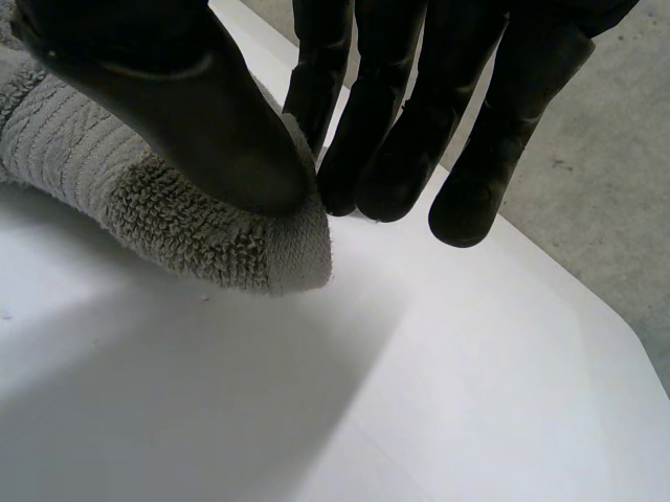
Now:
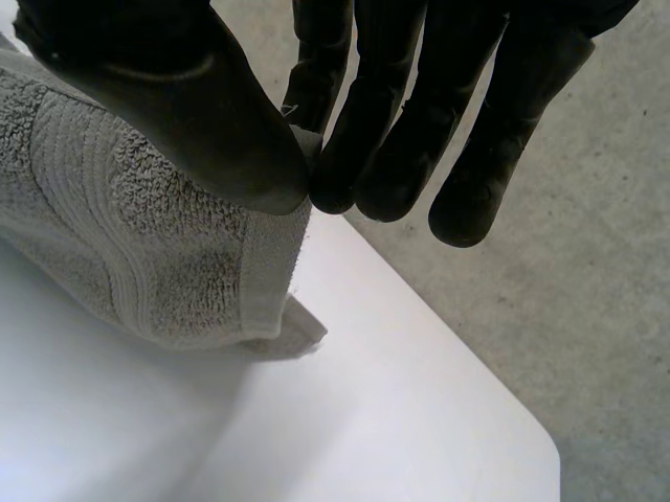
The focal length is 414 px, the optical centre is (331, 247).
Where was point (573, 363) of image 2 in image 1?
[650, 227]
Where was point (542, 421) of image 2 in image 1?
[611, 303]
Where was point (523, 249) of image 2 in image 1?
[584, 92]
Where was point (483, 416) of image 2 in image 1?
[559, 291]
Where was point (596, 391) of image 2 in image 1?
out of view
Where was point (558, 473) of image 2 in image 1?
[644, 353]
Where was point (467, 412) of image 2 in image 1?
[544, 285]
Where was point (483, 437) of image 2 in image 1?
[569, 311]
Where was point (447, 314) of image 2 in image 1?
hidden
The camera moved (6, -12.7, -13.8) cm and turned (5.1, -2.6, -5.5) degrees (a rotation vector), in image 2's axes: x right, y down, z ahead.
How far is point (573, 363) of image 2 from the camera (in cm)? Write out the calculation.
Same point in image 1: (650, 227)
Lens distortion: small
Corrected for the turn = (650, 227) rotated by (-5.1, 2.6, 5.5) degrees = (681, 297)
Disparity in x = 681 − 573 = 108 px
Pixels from centre = 681 − 331 = 350 px
Depth = (focal length × move right − pixels from centre × move ahead) / disparity = (414 × 6 − 350 × (-13.8)) / 108 = (2484 − (-4830)) / 108 = 7314 / 108 = 67.7 cm
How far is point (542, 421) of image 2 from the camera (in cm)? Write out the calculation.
Same point in image 1: (611, 303)
Lens distortion: small
Corrected for the turn = (611, 303) rotated by (-5.1, 2.6, 5.5) degrees = (636, 373)
Disparity in x = 636 − 542 = 94 px
Pixels from centre = 636 − 331 = 305 px
Depth = (focal length × move right − pixels from centre × move ahead) / disparity = (414 × 6 − 305 × (-13.8)) / 94 = (2484 − (-4209)) / 94 = 6693 / 94 = 71.2 cm
